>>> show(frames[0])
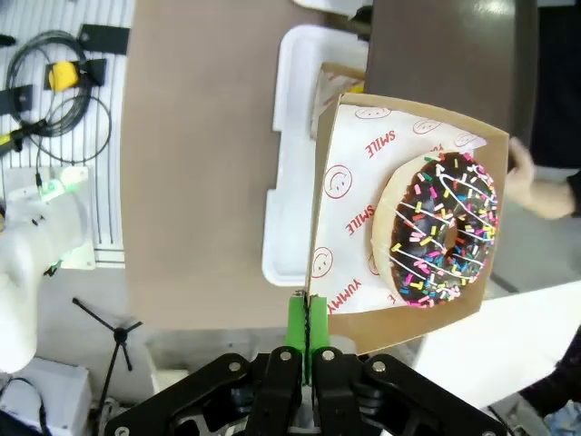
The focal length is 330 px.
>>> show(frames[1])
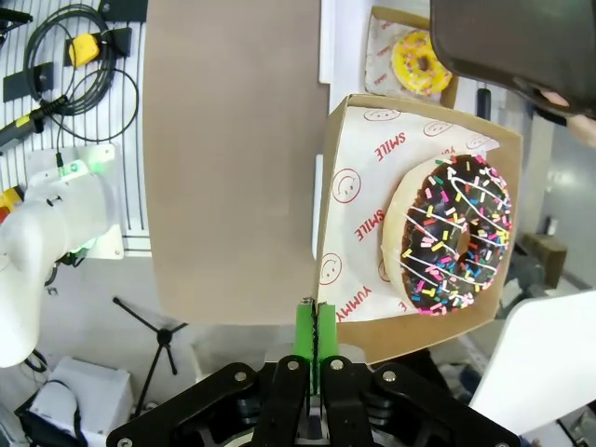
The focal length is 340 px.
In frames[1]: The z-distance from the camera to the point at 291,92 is 448 mm.
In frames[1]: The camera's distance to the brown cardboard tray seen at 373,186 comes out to 187 mm.
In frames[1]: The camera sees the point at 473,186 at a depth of 165 mm.
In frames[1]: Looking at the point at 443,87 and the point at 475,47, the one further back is the point at 443,87.
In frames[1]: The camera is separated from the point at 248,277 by 540 mm.
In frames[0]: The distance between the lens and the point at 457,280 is 183 mm.
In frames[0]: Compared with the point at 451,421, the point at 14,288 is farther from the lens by 285 mm.
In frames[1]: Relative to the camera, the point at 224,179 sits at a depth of 482 mm.
